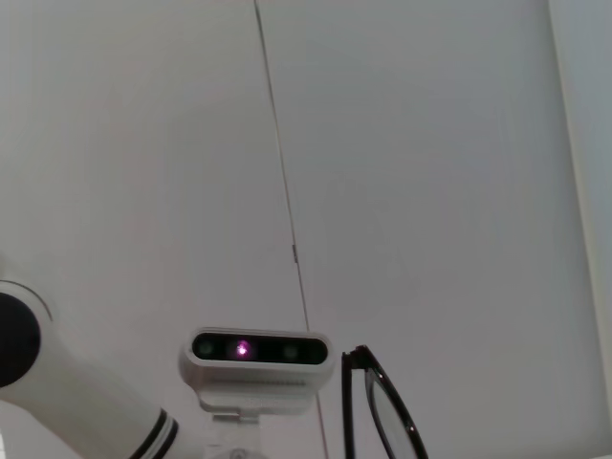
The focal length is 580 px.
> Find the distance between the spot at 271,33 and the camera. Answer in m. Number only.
0.679
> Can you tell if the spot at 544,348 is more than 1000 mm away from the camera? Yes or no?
no
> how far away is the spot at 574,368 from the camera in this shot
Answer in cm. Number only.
76.6
